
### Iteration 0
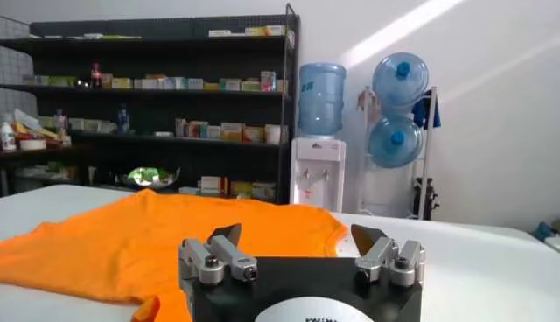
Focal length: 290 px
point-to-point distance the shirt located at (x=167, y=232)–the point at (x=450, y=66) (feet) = 6.1

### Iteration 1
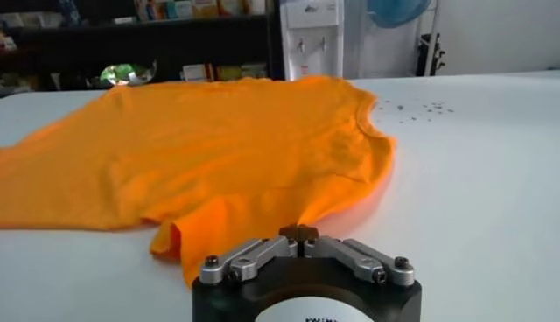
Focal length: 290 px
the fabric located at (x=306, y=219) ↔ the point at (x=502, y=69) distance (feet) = 6.8
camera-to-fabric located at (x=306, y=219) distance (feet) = 0.8
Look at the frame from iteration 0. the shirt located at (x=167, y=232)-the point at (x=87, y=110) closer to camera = shirt located at (x=167, y=232)

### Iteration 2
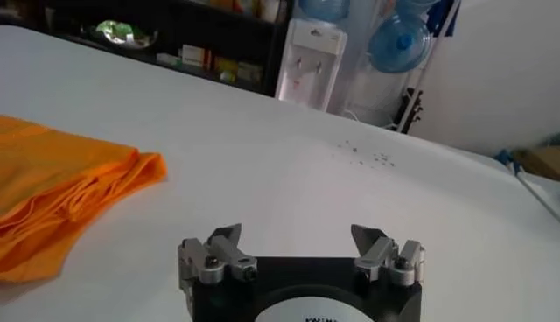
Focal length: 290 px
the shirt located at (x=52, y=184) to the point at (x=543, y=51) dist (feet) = 7.3
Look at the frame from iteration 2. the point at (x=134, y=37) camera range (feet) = 5.7
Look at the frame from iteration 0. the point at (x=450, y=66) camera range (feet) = 5.7
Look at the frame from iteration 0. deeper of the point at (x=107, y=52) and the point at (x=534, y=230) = point at (x=107, y=52)
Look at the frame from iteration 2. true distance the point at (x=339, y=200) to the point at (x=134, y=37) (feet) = 6.2
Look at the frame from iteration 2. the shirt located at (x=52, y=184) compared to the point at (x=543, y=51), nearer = shirt located at (x=52, y=184)
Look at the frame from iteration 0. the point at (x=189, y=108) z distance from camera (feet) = 6.9
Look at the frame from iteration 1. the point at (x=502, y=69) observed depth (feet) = 5.7
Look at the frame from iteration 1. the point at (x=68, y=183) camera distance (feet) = 1.1
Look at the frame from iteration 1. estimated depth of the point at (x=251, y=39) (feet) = 5.8
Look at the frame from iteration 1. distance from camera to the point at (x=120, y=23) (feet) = 5.4
